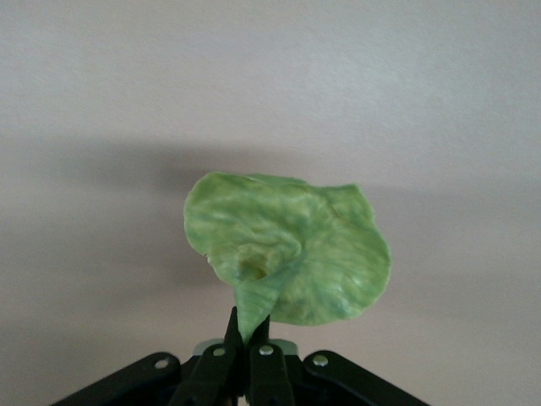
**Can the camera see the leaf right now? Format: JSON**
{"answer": true}

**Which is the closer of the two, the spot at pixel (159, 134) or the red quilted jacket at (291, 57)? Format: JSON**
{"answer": null}

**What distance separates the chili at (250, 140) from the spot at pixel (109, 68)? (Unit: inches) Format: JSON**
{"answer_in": null}

